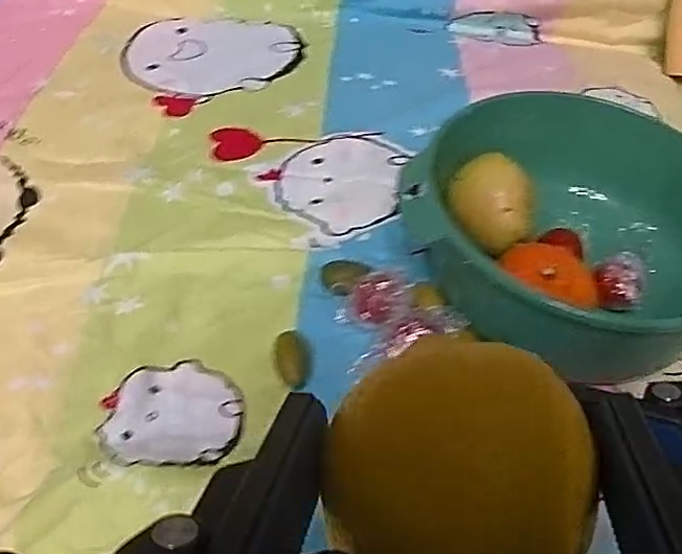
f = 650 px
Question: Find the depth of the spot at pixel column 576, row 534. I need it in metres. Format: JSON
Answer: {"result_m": 0.092}

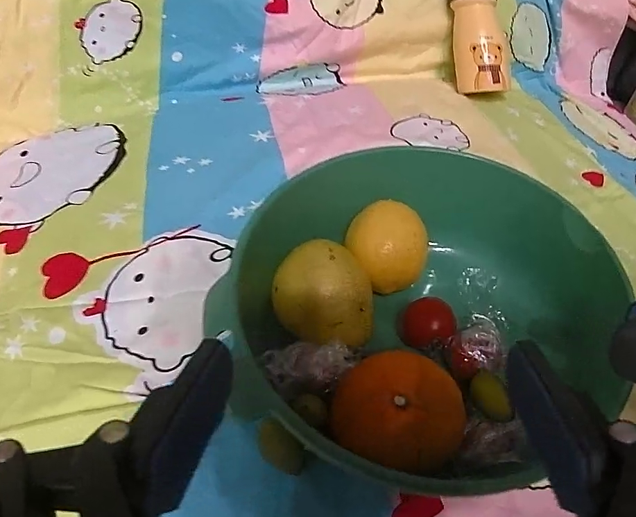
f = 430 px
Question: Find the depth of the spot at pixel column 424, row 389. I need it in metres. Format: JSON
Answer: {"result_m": 0.179}

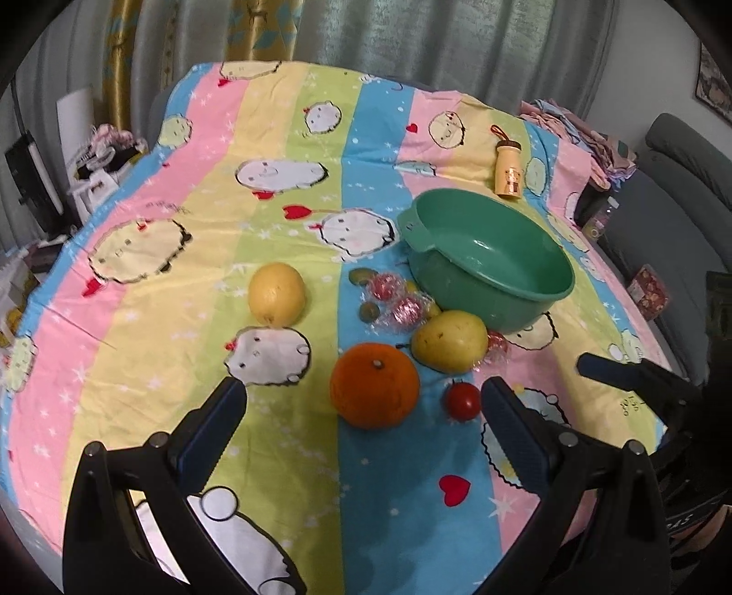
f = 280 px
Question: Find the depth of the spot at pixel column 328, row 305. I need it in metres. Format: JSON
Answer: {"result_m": 0.270}

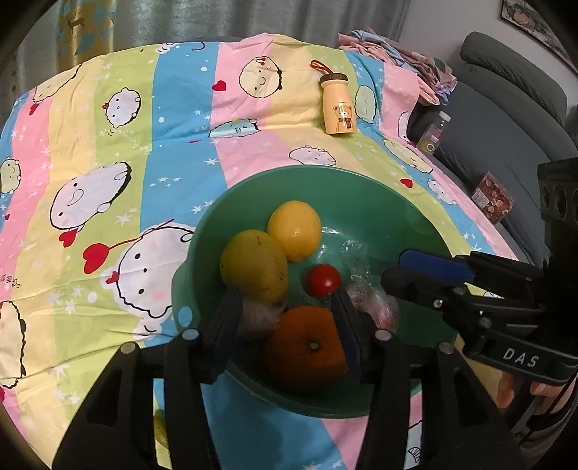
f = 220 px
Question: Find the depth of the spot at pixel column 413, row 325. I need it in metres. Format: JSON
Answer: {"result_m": 0.157}

